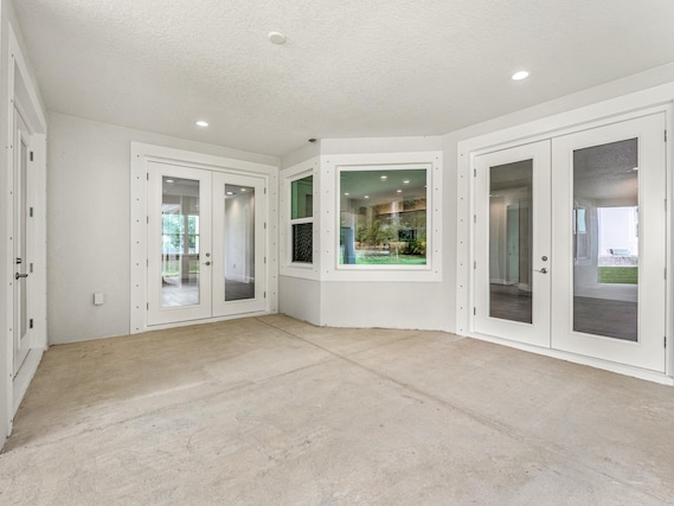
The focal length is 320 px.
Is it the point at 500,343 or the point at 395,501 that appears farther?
the point at 500,343

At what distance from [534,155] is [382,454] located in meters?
3.46

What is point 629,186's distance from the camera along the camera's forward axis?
9.85 feet

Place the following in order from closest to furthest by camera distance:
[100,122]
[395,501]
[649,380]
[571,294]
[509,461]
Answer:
[395,501] < [509,461] < [649,380] < [571,294] < [100,122]

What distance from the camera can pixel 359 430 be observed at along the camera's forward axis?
6.82 ft

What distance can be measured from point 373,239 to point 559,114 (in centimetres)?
262

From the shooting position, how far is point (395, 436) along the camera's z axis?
2.01 metres

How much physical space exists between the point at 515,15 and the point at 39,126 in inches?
182

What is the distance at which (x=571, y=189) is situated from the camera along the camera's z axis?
3319 mm

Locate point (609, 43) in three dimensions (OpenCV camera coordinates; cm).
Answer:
(211, -162, 246)

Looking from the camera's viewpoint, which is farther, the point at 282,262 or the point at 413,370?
the point at 282,262

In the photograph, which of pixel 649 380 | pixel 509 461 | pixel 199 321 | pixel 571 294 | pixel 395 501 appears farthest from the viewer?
pixel 199 321

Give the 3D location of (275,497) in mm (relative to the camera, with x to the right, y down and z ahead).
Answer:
(-292, 1161, 1533)

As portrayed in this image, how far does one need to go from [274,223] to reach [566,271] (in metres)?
4.30

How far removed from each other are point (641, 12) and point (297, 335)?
4.31m

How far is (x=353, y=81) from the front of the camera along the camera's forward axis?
10.1 feet

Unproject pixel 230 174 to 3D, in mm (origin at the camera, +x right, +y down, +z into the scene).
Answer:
(-1732, -1270, 5254)

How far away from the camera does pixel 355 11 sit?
7.16 ft

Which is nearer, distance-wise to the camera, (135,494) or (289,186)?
(135,494)

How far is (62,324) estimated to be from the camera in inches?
155

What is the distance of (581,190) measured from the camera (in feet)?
10.8

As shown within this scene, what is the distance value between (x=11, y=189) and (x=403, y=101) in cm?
341

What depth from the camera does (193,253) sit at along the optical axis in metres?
4.92
